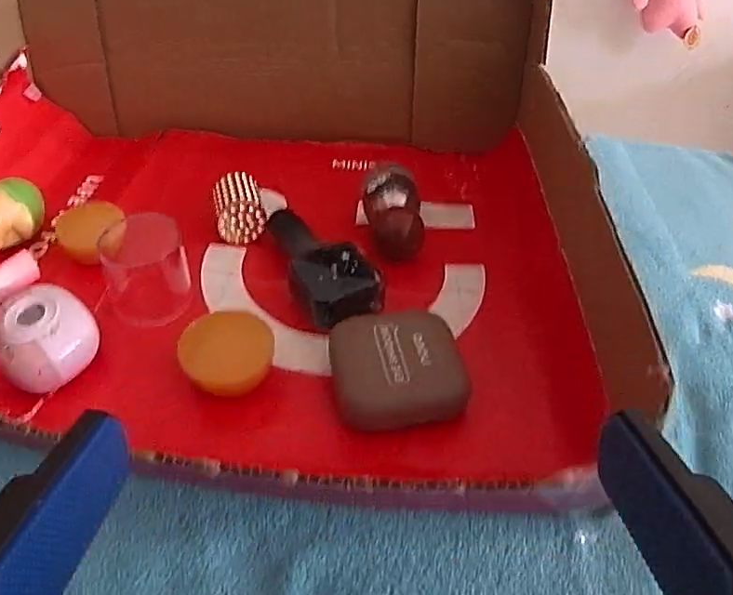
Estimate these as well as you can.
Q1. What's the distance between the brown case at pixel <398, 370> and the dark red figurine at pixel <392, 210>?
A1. 9.8 cm

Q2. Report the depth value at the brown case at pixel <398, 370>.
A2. 20.4 cm

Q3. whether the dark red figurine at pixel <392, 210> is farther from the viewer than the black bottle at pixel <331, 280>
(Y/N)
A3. Y

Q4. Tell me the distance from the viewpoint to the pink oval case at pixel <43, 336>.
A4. 19.9 cm

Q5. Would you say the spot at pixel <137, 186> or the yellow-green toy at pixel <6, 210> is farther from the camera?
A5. the spot at pixel <137, 186>

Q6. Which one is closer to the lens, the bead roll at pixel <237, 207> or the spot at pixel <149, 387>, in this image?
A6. the spot at pixel <149, 387>

